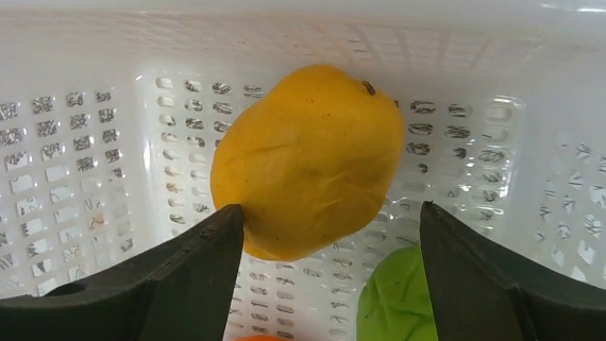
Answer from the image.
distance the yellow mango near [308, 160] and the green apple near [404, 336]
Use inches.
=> ~2.9 inches
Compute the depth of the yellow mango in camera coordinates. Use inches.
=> ~5.3 inches
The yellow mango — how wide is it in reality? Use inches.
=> ~2.6 inches
